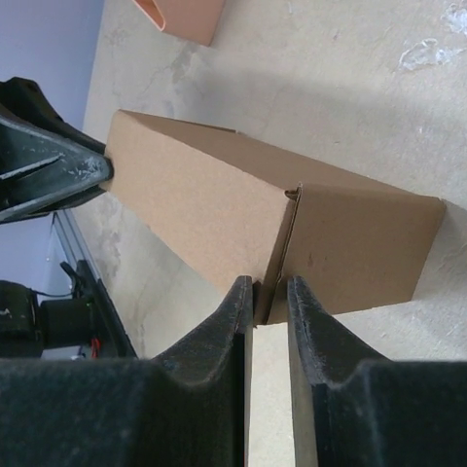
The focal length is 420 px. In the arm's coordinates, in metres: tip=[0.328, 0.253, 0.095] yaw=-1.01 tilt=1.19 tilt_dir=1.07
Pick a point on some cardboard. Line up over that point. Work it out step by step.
Cardboard: at (264, 214)
Going straight down, the gripper lands at: (348, 280)
Offset right in the picture: about 0.004 m
Offset up in the picture: about 0.023 m
Picture right, in the arm's axes = (cos(yaw), sin(yaw)) = (cos(-1.01), sin(-1.01)) = (0.532, -0.847)
Picture up, in the arm's axes = (-sin(yaw), cos(yaw)) = (0.847, 0.532)
Move = offset right * picture right + offset up * picture up = 0.004 * (0.532, -0.847) + 0.023 * (0.847, 0.532) = (0.022, 0.009) m
Goal = tip + move = (0.328, 0.253) + (0.022, 0.009) = (0.350, 0.262) m
Length of the move = sqrt(0.022^2 + 0.009^2) = 0.024 m
Lined up before the move (within 0.02 m)? 0.024 >= 0.02, so no
